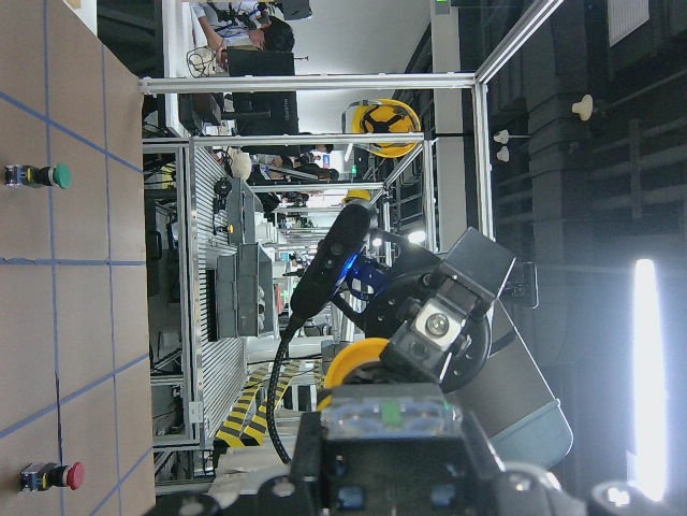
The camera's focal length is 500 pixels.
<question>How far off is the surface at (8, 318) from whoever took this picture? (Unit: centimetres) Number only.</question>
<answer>71.5</answer>
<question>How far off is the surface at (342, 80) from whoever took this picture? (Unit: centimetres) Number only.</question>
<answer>133.8</answer>
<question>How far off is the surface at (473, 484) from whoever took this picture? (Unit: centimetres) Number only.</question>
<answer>11.2</answer>
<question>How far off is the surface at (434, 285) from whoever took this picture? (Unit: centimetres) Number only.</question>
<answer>24.0</answer>
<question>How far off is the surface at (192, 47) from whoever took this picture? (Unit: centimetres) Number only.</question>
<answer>204.4</answer>
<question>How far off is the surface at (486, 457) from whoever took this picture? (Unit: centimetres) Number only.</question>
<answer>12.0</answer>
